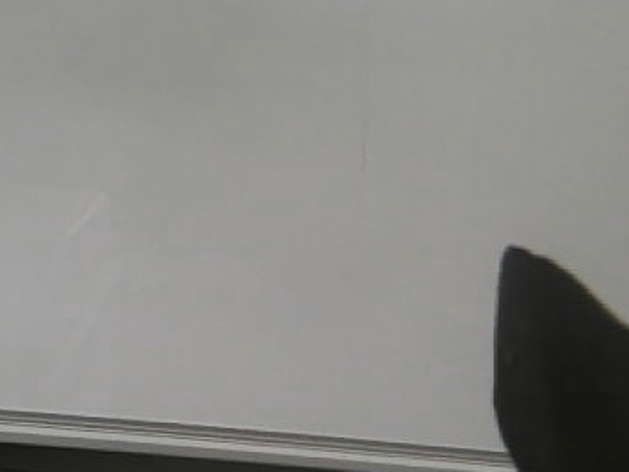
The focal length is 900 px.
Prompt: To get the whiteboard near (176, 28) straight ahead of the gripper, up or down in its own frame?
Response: down

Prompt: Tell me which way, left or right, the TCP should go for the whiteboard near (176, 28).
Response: left

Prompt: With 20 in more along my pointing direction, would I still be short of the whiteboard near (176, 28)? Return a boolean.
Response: false

